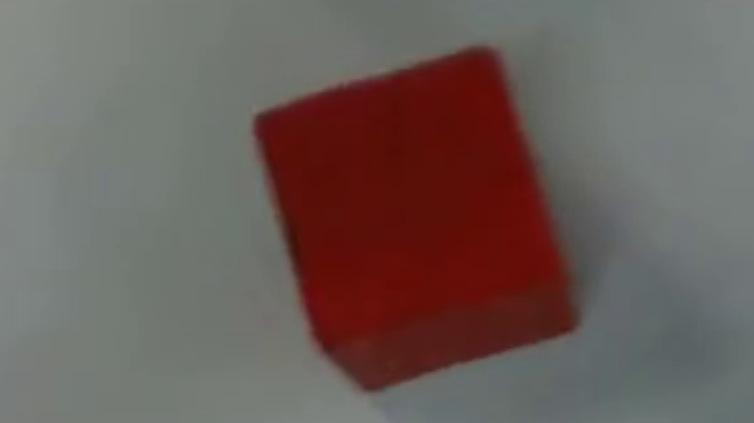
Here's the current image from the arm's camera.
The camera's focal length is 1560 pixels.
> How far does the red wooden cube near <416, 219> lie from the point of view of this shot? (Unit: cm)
28.7 cm
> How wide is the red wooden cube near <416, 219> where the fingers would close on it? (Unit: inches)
1.9 in
